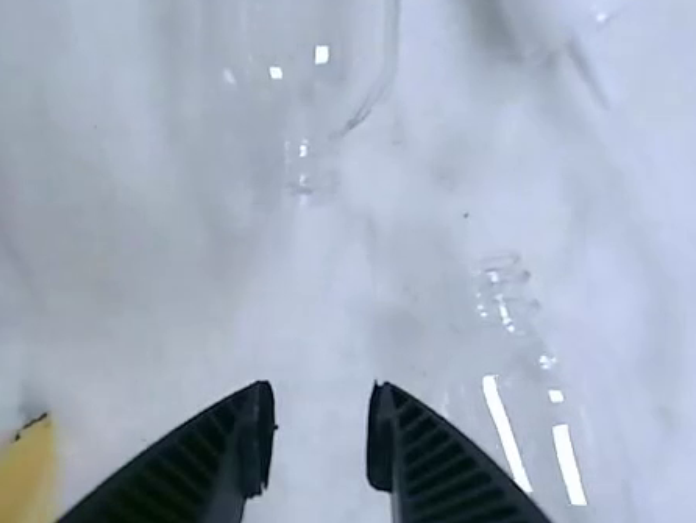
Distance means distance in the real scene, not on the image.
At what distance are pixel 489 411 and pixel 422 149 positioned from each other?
6.9 cm

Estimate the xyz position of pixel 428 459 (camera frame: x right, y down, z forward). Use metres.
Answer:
(0.013, 0.032, 0.113)

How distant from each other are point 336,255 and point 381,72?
0.045 metres

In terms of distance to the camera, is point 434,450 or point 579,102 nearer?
point 434,450

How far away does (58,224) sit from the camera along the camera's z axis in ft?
0.567

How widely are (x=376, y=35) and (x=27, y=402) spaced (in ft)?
0.419

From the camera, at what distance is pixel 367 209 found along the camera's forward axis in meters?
0.175

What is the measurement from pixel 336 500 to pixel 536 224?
0.289 ft

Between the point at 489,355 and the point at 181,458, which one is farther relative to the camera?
the point at 489,355

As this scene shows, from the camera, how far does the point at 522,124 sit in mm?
174

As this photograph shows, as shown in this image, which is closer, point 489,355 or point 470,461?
point 470,461

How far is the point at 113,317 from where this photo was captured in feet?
0.578

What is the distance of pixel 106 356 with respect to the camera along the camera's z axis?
0.178 meters

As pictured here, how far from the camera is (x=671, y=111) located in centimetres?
17.5

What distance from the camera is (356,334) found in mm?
179

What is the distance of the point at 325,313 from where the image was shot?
0.178 meters

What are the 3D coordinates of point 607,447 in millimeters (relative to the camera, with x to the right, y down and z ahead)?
(67, 48, 185)

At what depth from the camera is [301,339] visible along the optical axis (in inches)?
7.04

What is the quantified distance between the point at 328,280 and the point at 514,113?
60mm

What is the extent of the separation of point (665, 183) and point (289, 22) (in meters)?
0.098

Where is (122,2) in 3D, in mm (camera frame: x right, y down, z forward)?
(-53, -61, 167)
